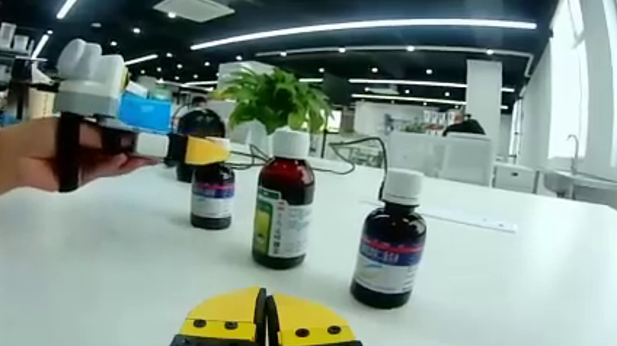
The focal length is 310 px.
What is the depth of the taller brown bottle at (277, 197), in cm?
25.5
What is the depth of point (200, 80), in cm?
539.1
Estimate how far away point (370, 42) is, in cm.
471.2
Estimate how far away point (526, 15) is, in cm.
270.3
